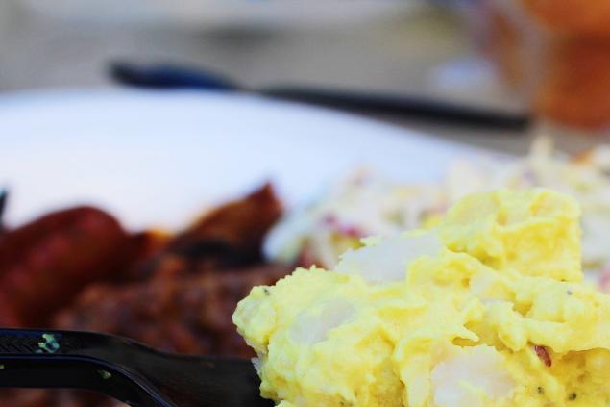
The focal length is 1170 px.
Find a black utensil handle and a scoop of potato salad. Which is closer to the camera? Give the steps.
Black utensil handle: at (322, 95), depth ~ 37.9 cm
Scoop of potato salad: at (449, 331), depth ~ 19.1 cm
Depths: 19.1 < 37.9
Closer to the camera: scoop of potato salad
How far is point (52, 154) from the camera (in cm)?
32.6
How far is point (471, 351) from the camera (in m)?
0.192
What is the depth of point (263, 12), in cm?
46.6
